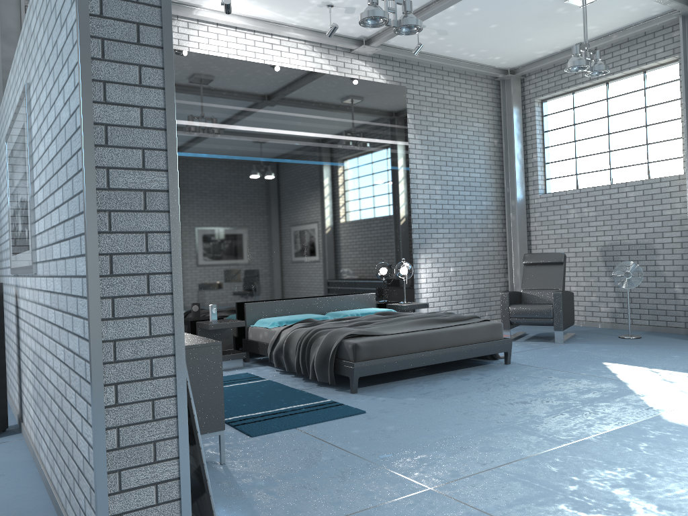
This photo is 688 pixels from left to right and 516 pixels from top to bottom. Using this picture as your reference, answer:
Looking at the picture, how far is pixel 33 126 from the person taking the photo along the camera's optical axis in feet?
10.1

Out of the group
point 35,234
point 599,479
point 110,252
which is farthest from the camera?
point 35,234

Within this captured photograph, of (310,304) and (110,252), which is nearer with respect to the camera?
(110,252)

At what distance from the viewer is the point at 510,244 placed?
9.48 metres

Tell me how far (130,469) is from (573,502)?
6.13 ft

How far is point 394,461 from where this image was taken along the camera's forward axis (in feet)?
10.7

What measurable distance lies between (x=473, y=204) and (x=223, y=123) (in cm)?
419

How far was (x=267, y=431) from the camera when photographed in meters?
3.89

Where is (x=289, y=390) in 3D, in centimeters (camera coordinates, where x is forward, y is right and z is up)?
(513, -47, -114)

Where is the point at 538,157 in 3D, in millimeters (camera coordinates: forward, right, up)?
(9306, 3038, 1569)

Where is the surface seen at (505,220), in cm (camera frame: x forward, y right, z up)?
(959, 260, 61)

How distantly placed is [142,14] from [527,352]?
5648 millimetres

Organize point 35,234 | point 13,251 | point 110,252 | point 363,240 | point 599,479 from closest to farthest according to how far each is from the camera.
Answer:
1. point 110,252
2. point 599,479
3. point 35,234
4. point 13,251
5. point 363,240

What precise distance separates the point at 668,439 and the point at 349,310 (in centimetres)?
451

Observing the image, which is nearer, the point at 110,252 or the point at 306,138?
the point at 110,252

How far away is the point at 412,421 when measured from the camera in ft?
13.2

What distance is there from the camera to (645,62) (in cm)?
781

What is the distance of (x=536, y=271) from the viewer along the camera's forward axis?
7975 mm

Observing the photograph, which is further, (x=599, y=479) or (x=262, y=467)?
(x=262, y=467)

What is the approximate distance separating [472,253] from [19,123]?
271 inches

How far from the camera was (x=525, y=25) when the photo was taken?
7576 mm

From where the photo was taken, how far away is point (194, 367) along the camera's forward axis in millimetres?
3221

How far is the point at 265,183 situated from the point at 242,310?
1.53 meters
